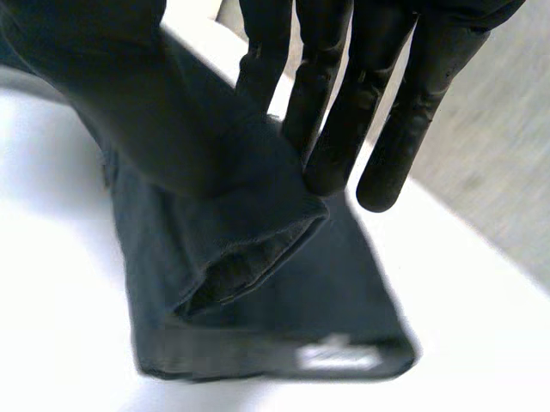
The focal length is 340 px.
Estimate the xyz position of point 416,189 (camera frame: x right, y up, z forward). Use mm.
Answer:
(288, 28, 674)

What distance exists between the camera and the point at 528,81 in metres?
0.551

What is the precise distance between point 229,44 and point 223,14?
16.2 centimetres

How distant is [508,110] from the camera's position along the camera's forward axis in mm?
576

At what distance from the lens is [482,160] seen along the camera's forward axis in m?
0.616

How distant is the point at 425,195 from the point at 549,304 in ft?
0.886

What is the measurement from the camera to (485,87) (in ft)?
1.938

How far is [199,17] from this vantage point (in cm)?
89.3

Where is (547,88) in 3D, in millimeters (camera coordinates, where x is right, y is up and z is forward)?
(442, 183, 537)

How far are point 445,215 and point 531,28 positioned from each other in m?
0.332

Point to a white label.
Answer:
(335,356)

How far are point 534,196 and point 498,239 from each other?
9.6 centimetres

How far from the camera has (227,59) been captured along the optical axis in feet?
2.484

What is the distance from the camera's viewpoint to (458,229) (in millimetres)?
624

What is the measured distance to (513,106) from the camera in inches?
22.45

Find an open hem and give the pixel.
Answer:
[245, 268]
